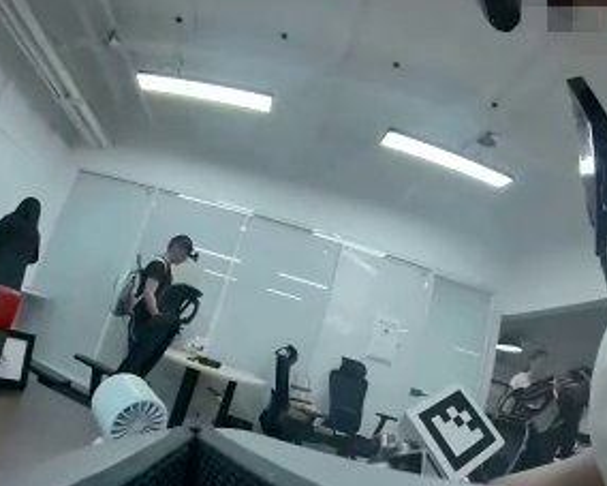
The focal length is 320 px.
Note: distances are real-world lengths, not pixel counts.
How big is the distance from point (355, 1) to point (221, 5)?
1.200 m

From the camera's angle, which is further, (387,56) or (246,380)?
(387,56)

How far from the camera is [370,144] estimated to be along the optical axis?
13.043ft

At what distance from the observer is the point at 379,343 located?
11.193 feet

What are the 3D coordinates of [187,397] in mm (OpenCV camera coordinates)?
(-929, 1323, 2409)

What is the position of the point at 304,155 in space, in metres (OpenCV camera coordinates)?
(0.036, -1.071, 3.997)

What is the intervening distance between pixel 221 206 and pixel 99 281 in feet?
5.254

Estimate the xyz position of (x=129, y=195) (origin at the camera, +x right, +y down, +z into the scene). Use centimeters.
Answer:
(-196.5, -58.9, 331.4)

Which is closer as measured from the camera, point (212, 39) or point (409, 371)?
point (212, 39)

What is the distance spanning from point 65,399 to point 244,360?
8.776ft

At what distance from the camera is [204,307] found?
122.20 inches

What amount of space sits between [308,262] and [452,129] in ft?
6.988

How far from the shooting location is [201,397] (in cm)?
265.6

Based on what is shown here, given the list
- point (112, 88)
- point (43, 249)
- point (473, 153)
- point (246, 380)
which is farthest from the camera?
point (473, 153)

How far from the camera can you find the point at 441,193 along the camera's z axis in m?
4.247

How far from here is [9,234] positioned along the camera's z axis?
1.767 meters

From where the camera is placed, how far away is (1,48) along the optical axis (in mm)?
1838

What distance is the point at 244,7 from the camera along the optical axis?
264.8cm

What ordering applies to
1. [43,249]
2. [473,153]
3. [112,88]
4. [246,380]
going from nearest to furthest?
[246,380]
[43,249]
[112,88]
[473,153]

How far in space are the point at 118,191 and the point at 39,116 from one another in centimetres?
126.1

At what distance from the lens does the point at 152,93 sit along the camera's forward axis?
3.380m

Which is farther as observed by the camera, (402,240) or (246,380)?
(402,240)

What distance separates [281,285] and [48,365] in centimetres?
267.2
